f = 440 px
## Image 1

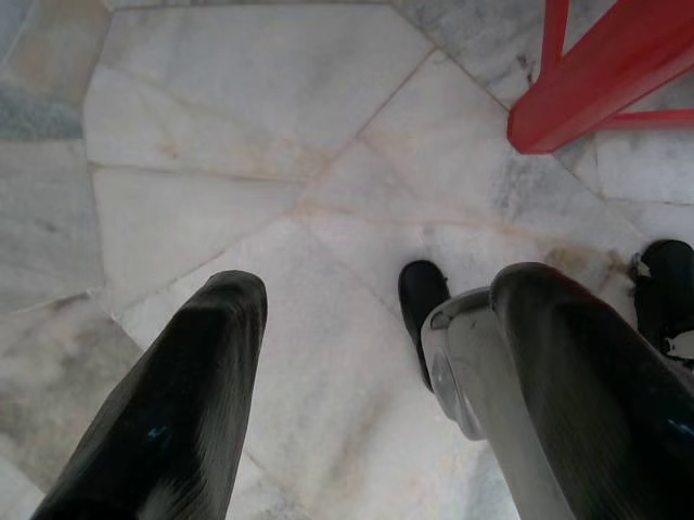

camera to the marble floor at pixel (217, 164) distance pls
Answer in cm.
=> 66.0
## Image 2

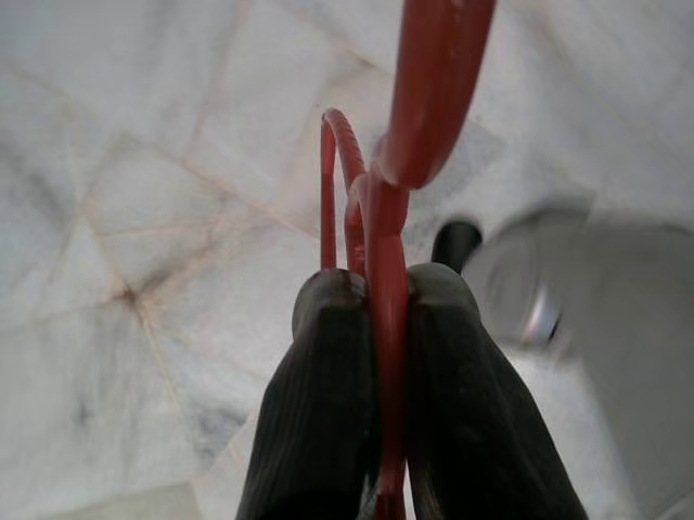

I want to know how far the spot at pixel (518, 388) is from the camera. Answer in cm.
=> 6.3
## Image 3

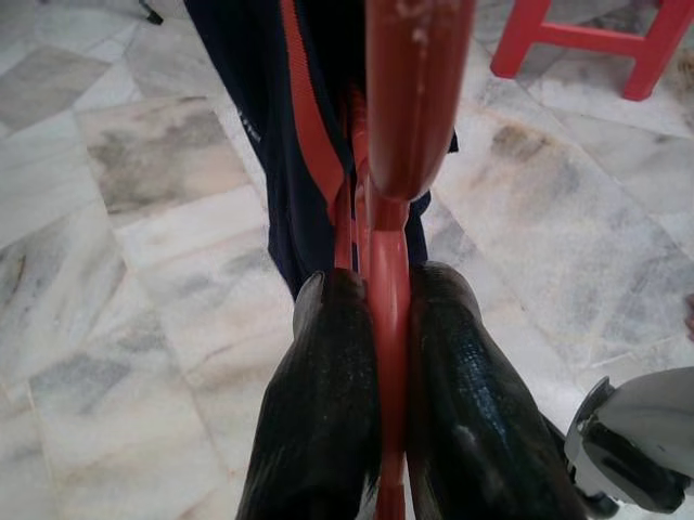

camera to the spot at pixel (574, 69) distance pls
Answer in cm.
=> 106.2
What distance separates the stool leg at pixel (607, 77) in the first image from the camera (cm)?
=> 40.9
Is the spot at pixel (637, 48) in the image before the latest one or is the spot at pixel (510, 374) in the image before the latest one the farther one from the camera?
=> spot at pixel (637, 48) in the image before the latest one
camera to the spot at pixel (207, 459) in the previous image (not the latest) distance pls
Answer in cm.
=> 69.4
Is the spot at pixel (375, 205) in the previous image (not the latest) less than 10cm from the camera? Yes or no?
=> Yes.
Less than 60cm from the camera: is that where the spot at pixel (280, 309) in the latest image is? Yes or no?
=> No.
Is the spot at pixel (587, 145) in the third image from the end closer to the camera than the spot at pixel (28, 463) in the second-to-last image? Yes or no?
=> Yes.
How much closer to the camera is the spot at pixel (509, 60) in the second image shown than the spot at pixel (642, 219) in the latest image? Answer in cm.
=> 29.2
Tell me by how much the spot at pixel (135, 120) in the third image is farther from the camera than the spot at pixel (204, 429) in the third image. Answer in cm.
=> 29.8
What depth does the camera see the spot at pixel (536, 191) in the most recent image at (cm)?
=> 93.8
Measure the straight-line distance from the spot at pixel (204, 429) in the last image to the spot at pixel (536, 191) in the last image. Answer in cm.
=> 81.4
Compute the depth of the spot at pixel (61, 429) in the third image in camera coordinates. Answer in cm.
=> 81.2
